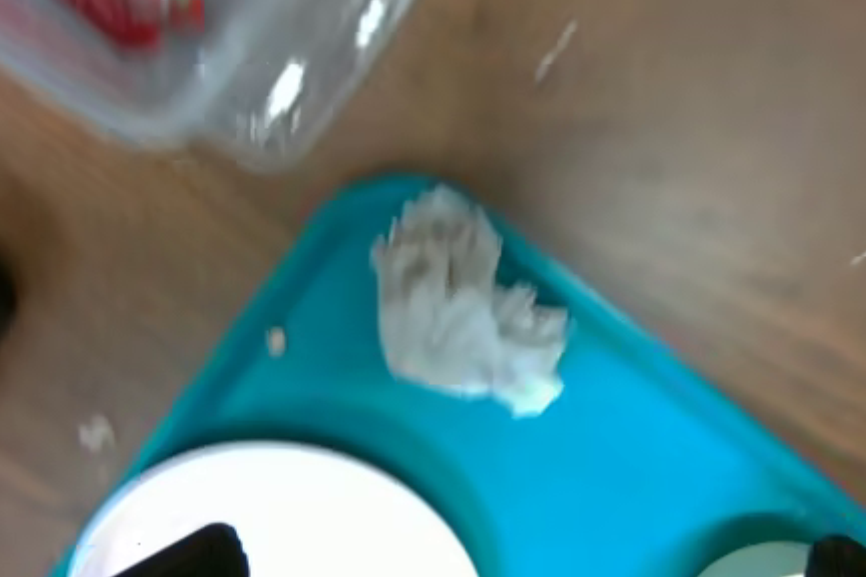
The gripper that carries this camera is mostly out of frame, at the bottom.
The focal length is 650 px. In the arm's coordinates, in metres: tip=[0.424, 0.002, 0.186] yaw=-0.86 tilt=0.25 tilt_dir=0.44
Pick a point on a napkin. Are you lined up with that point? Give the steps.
Napkin: at (466, 319)
Where the gripper would land: (497, 329)
Gap right in the image ≈ -0.012 m
Gap up in the image ≈ 0.004 m
Image right, in the arm's axes = (cos(yaw), sin(yaw)) = (cos(-0.86), sin(-0.86)) = (0.652, -0.758)
Image up, in the arm's axes = (-sin(yaw), cos(yaw)) = (0.758, 0.652)
Move = gap right × image right + gap up × image up = -0.012 × (0.652, -0.758) + 0.004 × (0.758, 0.652) = (-0.005, 0.012) m
Target = tip + move = (0.424, 0.002) + (-0.005, 0.012) = (0.419, 0.014) m
Length of the move = √((-0.005)² + 0.012²) = 0.013 m
Lined up (within 0.02 m)? 0.013 < 0.02, so yes
